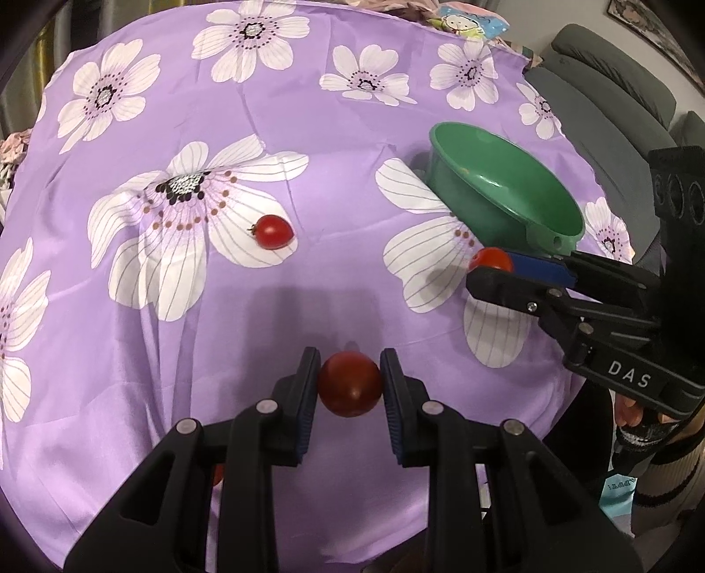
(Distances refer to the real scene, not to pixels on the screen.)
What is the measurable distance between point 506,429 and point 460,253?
17.9cm

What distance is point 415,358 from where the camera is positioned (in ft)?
0.593

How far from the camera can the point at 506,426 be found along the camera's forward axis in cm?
6.4

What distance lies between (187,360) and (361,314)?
12.6cm

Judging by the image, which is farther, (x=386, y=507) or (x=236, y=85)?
(x=236, y=85)

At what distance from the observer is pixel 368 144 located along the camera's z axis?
0.960ft

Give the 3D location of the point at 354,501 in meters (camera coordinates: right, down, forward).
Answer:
(0.001, 0.122, 0.119)

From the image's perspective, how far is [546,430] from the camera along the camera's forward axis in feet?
0.522

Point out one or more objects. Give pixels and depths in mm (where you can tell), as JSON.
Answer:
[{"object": "grey sofa", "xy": [616, 98]}, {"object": "green bowl", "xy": [480, 188], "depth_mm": 191}, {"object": "dark red tomato", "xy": [348, 382], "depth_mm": 101}, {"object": "purple flowered cloth", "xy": [308, 110], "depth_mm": 364}]

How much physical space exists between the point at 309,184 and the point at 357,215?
55 millimetres

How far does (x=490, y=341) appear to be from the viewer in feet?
0.612

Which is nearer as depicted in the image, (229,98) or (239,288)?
(239,288)

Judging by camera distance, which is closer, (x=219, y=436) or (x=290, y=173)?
(x=219, y=436)

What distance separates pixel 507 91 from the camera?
1.778ft

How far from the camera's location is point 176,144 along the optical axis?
26.6 cm

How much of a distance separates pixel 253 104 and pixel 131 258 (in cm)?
35.4

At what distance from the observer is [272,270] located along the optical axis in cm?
20.1

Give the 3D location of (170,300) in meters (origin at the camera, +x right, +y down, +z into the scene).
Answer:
(-0.134, 0.009, 0.165)
